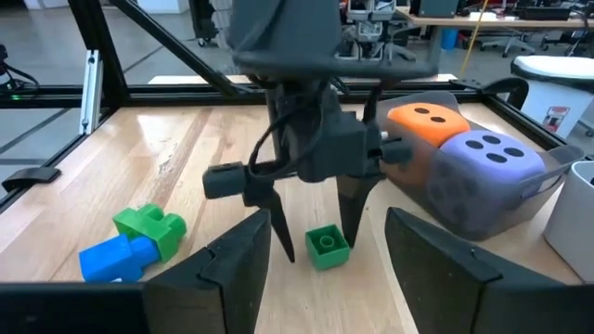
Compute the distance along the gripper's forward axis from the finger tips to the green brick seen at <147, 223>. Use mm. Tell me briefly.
About 150 millimeters.
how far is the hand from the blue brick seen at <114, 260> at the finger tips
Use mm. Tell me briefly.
That's about 221 millimeters.
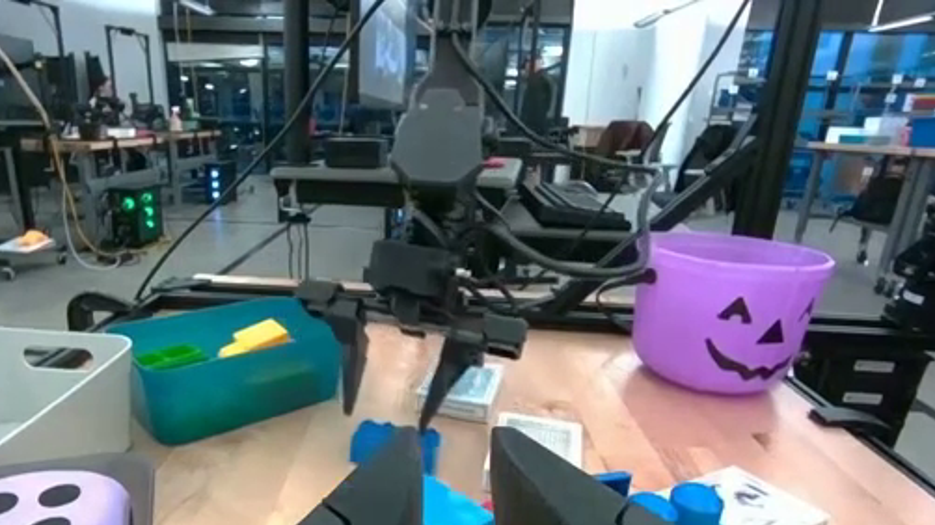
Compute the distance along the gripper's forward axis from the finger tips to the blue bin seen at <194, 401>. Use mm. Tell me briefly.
About 313 millimeters.
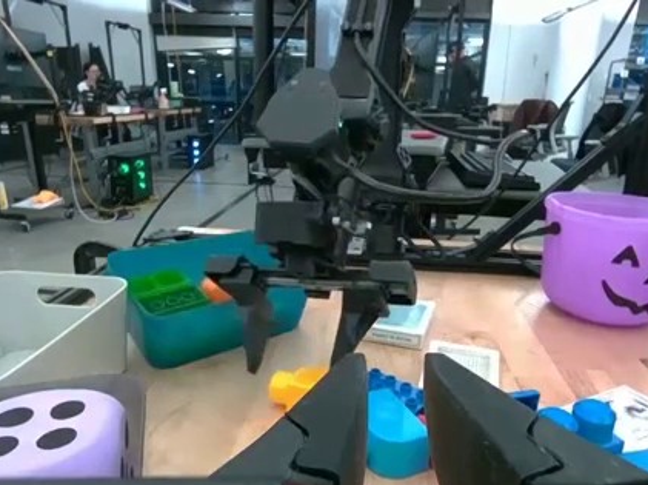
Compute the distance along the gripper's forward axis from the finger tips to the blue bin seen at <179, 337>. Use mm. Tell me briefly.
About 313 millimeters.
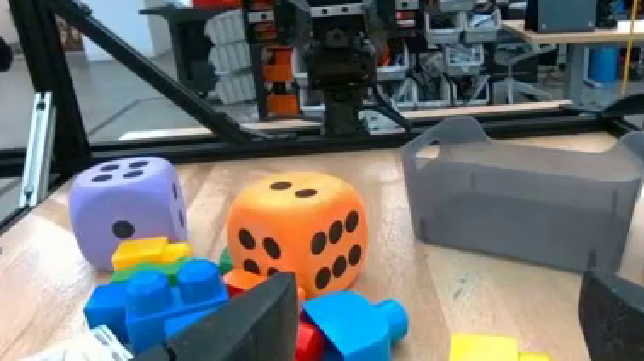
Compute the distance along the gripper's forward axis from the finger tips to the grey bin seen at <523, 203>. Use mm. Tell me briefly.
About 302 millimeters.
